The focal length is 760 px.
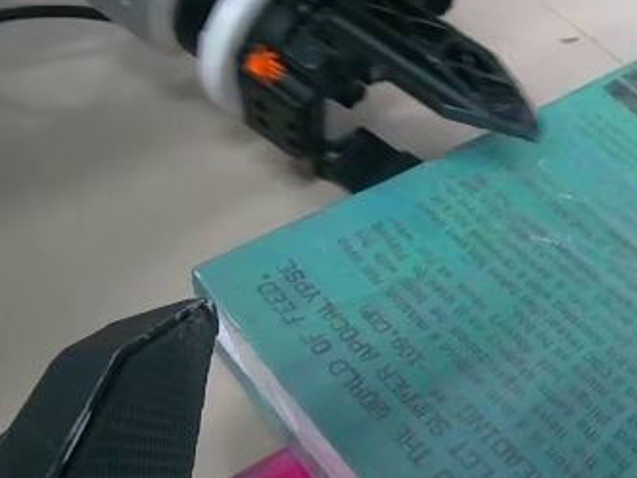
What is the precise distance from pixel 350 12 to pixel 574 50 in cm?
18.7

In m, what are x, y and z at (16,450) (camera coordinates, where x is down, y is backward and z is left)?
(0.018, -0.068, 0.026)

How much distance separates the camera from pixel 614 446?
182 millimetres

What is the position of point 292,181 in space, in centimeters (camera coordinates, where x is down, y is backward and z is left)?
(-2.3, -31.2, 1.0)

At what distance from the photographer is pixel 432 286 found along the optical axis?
0.702ft

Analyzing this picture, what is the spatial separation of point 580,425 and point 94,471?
0.484 feet

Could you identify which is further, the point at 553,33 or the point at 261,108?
the point at 553,33

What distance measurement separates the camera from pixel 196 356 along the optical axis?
0.315ft

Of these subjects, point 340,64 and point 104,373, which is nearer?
point 104,373

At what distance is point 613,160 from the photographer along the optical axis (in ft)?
0.85

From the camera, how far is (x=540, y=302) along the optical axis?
21.3 centimetres

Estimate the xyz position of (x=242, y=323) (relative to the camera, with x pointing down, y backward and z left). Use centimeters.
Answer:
(2.2, -20.3, 2.0)

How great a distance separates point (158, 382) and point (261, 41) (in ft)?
0.68

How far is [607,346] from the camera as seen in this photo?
0.667 feet

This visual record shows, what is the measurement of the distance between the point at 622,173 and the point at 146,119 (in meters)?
0.19

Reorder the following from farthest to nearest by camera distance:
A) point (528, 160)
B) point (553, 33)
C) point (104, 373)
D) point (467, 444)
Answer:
point (553, 33) → point (528, 160) → point (467, 444) → point (104, 373)

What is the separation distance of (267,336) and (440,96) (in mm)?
100

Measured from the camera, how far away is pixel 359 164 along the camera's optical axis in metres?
0.29

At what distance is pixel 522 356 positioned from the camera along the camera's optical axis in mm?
199

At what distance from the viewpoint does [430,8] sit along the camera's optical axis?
0.30 metres

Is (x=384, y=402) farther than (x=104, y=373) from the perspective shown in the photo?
Yes

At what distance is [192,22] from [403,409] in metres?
0.17

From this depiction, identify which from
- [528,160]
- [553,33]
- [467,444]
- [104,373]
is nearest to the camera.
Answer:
[104,373]
